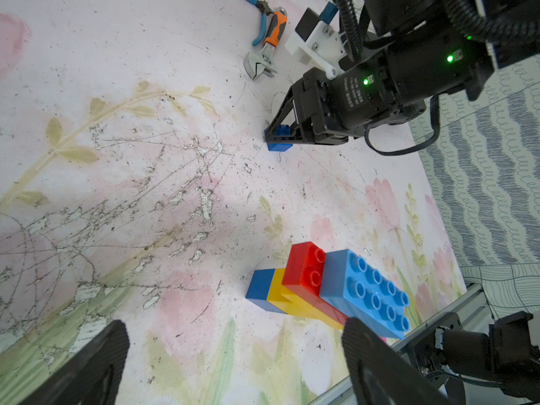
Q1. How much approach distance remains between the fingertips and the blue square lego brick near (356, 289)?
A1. 43 mm ahead.

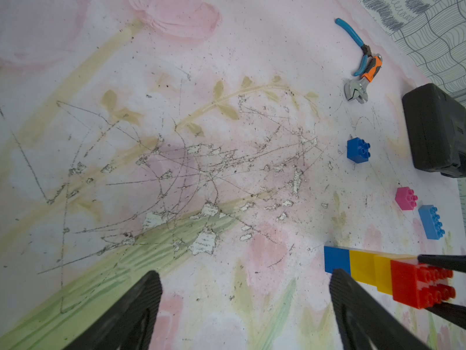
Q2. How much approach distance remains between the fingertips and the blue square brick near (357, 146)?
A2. 251 mm ahead.

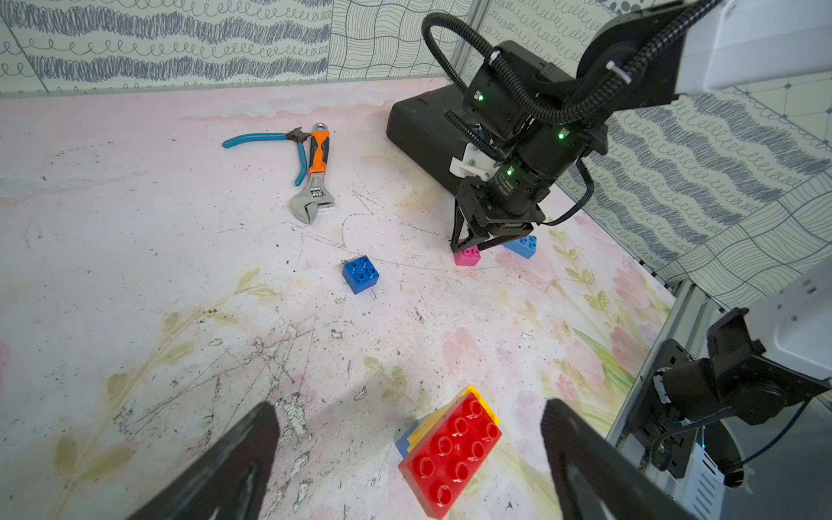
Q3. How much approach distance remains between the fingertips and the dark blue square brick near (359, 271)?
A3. 232 mm ahead.

